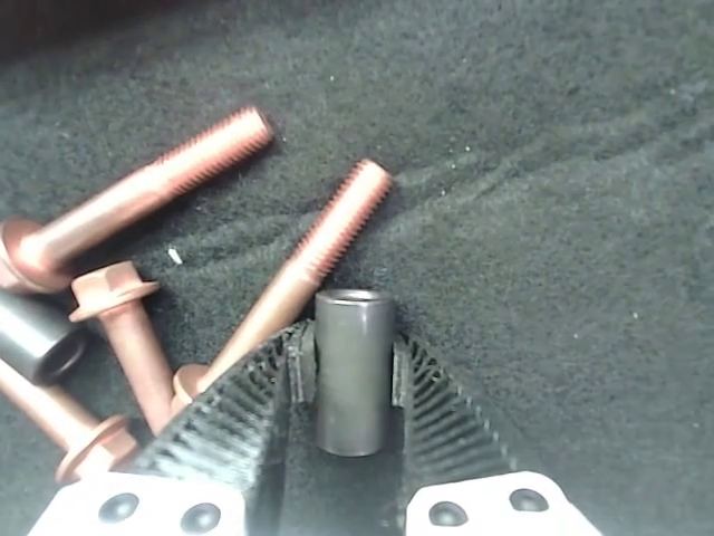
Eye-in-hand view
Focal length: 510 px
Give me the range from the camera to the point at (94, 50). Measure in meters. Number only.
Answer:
0.129
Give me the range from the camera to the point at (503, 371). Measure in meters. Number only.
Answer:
0.119
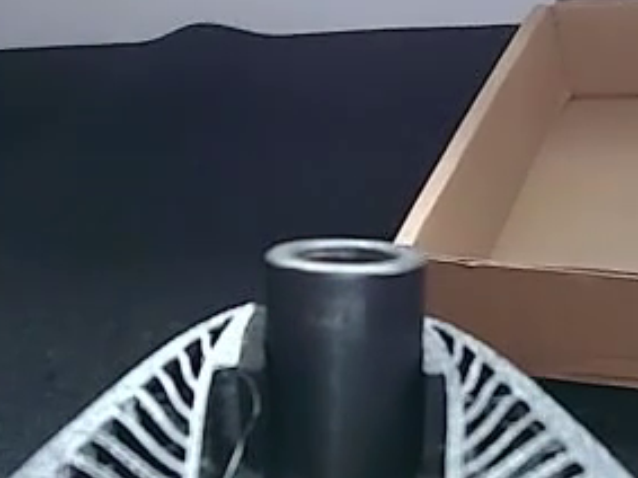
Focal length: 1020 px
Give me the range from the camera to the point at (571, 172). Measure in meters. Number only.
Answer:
0.361
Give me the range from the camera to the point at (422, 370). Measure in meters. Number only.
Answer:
0.125
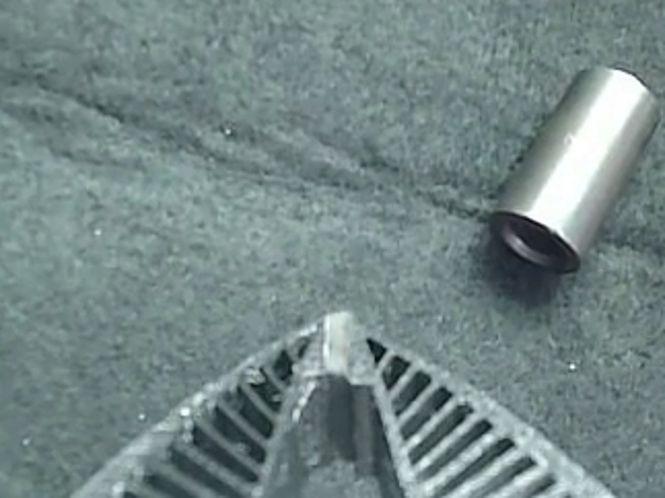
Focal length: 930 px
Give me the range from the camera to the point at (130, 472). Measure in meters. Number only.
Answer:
0.098
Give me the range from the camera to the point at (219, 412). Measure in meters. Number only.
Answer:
0.108
